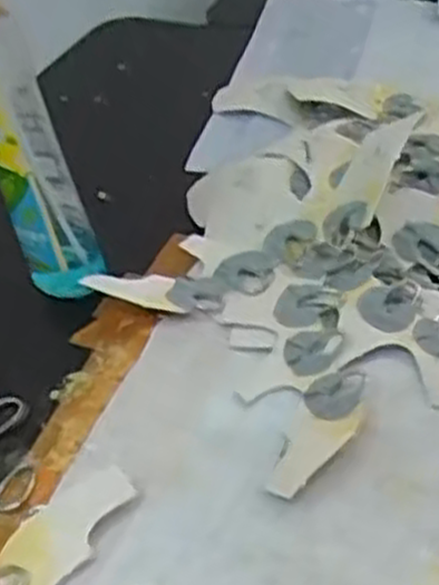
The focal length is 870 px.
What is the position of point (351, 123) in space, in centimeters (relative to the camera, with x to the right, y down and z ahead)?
(9.7, -12.4, 63.5)

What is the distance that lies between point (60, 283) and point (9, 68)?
136 mm

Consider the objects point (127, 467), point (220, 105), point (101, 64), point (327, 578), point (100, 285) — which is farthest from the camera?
point (101, 64)

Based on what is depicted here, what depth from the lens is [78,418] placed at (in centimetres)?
48.0

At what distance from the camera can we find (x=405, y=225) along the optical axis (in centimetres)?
53.0

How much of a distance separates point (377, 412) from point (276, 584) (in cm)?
10.3

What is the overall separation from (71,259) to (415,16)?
41.7cm

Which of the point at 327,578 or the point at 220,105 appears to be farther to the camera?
the point at 220,105

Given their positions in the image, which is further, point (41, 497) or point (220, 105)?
point (220, 105)

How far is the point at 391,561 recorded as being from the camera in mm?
382

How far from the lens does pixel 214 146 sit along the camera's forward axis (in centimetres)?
67.2

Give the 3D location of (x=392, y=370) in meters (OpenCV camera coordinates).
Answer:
(0.092, 0.042, 0.457)

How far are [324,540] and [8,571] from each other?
0.144 metres

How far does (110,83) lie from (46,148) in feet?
0.845

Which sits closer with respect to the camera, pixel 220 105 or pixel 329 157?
pixel 329 157

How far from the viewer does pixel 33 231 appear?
0.532m

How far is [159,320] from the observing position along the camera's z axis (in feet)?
1.711

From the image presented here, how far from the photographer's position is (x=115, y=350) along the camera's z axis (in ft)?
1.696

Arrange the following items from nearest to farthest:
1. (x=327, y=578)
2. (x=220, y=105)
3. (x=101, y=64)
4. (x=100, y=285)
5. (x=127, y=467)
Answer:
1. (x=327, y=578)
2. (x=127, y=467)
3. (x=100, y=285)
4. (x=220, y=105)
5. (x=101, y=64)

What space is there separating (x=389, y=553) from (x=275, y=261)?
20.7cm

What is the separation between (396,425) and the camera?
1.423 ft

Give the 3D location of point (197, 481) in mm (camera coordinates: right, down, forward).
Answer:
(-10, 93, 429)

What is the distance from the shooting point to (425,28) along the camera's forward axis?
30.13 inches
